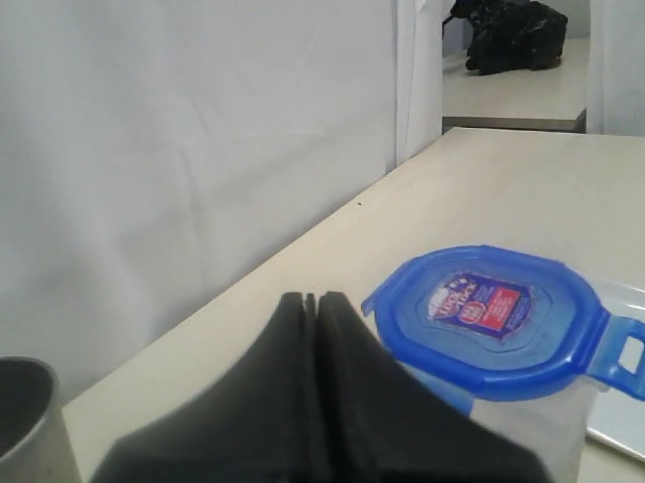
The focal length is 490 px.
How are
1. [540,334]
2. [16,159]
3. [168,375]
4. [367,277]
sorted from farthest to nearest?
[367,277] → [168,375] → [16,159] → [540,334]

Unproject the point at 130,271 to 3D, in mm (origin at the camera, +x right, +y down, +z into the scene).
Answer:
(-187, 51, 490)

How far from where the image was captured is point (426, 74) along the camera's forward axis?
87.9 cm

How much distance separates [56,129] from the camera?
414mm

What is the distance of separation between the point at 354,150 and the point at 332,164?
6.0 cm

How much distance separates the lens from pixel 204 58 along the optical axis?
1.705 ft

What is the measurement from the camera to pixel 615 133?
91.2 centimetres

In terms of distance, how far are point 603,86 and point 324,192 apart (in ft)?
1.81

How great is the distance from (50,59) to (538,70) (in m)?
1.36

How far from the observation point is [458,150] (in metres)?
0.92

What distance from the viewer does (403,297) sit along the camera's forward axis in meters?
0.22

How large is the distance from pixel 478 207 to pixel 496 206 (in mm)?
24

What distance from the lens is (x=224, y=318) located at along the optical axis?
532 millimetres

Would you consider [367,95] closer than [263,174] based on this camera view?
No

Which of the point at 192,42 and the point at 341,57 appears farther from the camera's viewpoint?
the point at 341,57

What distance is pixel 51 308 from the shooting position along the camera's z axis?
43.4 cm

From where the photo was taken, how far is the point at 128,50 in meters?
0.45

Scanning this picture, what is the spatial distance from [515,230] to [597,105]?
0.44m

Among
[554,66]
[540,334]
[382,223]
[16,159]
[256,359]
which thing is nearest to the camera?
[256,359]

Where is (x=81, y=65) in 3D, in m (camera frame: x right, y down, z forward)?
(-0.202, -0.129, 0.422)

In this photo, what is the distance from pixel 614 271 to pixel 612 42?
1.739 ft

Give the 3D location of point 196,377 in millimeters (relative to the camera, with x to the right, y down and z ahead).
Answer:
(-112, 144, 450)

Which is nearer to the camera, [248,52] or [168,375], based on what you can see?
[168,375]
